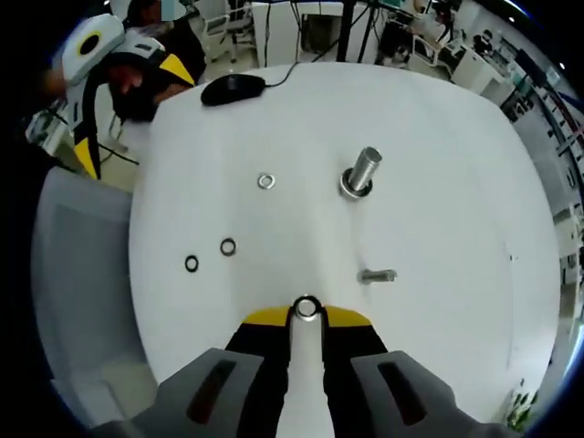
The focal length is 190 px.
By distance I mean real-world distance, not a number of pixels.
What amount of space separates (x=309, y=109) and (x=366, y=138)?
0.296ft

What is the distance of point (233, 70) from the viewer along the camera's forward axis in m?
1.405

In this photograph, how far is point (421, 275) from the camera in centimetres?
17.8

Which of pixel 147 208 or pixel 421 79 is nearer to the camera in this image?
pixel 147 208

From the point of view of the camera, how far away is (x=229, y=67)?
1.443 meters

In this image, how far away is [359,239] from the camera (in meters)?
0.190

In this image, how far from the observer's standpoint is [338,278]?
179 millimetres

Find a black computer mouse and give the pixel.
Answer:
(232, 88)

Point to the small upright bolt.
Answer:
(378, 274)

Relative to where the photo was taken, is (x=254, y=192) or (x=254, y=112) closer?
(x=254, y=192)

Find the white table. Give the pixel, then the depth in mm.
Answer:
(437, 136), 242 mm

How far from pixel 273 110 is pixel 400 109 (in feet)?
0.694

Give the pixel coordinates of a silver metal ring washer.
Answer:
(307, 307)

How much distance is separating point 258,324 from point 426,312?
189 mm

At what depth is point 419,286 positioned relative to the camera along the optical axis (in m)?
0.174

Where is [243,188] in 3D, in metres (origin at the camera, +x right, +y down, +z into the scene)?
(-0.062, -0.038, 0.206)

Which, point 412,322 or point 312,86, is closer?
point 412,322

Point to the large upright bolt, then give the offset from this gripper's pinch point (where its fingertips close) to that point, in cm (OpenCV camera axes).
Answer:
(359, 173), offset (5.0, -10.5, 3.6)

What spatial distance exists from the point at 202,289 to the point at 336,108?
0.963 ft

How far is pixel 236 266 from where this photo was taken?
18.1 centimetres

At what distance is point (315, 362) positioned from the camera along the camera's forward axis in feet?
0.502

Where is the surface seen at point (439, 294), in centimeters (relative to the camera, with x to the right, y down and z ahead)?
(16.3, 8.3, 17.1)
